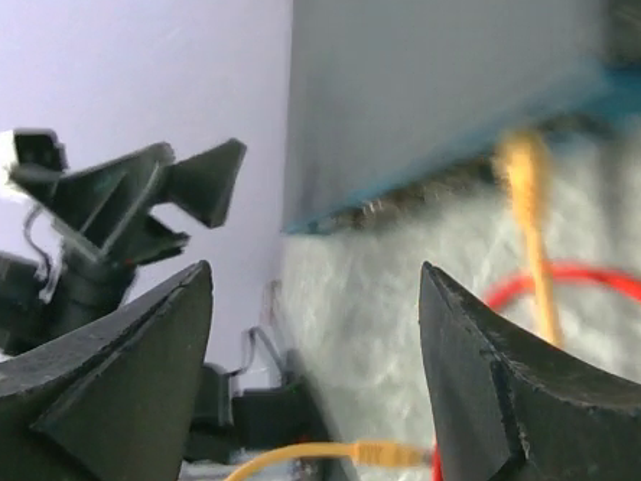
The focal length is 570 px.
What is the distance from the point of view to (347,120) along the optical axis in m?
0.36

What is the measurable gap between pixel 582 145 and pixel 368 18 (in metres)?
0.17

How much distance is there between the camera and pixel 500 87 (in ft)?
0.60

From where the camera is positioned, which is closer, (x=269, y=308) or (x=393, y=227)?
(x=393, y=227)

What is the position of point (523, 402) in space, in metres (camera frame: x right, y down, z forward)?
(0.024, 0.019, 0.068)

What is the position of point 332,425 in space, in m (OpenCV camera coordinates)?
(0.011, 0.162, 0.509)

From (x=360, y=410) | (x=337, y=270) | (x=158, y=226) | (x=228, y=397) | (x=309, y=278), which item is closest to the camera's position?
(x=360, y=410)

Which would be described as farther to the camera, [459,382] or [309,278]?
[309,278]

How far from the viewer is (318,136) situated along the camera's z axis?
1.448 feet

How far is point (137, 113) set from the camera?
0.77m

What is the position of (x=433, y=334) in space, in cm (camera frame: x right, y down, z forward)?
(2.5, 2.1, 12.6)

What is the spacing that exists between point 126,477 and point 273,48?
2.480 ft

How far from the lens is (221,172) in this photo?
0.45 meters

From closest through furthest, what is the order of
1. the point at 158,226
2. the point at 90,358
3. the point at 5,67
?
the point at 90,358
the point at 158,226
the point at 5,67

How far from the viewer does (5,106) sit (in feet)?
2.42

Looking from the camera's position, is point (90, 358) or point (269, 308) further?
point (269, 308)

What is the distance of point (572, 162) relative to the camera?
21.2 centimetres

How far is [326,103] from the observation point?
41.9cm

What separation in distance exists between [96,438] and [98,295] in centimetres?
39.2

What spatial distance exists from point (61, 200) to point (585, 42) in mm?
343

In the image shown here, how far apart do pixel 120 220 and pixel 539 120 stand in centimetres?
28.2

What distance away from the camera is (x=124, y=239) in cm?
37.1

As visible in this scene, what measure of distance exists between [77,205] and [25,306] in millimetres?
114
